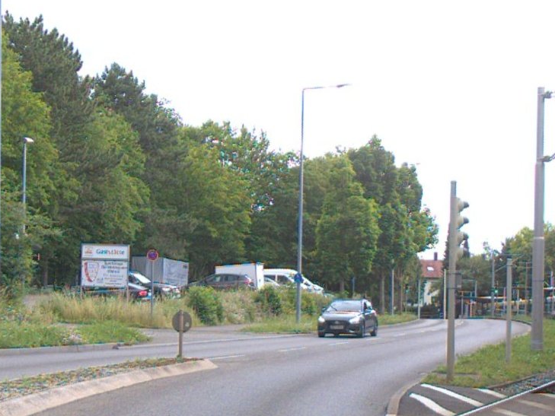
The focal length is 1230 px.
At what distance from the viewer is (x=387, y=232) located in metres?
76.5

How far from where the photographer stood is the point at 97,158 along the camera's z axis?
2923 inches

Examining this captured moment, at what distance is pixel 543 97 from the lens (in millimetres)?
35333

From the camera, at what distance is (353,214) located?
204 feet

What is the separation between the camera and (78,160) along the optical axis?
72120mm

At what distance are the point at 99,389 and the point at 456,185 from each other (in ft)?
27.1

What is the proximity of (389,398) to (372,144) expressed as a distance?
5916 centimetres

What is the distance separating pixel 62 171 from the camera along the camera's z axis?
69763 mm

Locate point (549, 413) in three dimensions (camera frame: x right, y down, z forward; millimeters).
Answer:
(3798, 2746, 17381)

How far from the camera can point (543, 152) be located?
35.3m

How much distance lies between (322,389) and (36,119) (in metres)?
47.2

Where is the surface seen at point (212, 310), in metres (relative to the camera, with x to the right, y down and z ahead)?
(-2.89, 4.34, 54.15)

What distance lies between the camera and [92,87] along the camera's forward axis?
76.1 meters

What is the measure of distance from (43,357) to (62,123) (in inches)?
1771

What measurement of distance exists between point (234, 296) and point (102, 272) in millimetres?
11359

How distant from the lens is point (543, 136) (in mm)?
35302

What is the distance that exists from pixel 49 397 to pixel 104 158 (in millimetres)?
59771

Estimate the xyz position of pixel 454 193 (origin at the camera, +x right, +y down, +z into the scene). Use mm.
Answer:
(3183, -236, 22501)
